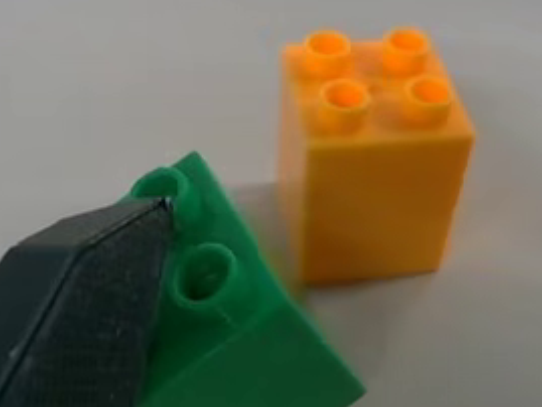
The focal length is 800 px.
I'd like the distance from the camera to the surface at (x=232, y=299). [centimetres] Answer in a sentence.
The camera sees the surface at (x=232, y=299) at a depth of 10.5 cm.
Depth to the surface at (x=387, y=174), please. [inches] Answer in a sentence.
The surface at (x=387, y=174) sits 5.6 in from the camera.
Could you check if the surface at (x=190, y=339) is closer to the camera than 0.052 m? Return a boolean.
False
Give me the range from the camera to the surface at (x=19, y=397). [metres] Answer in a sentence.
Looking through the camera, the surface at (x=19, y=397) is about 0.066 m away.
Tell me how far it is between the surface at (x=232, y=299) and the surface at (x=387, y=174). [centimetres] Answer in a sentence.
The surface at (x=387, y=174) lies at a distance from the surface at (x=232, y=299) of about 4.9 cm.
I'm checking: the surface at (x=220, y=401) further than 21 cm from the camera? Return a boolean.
False
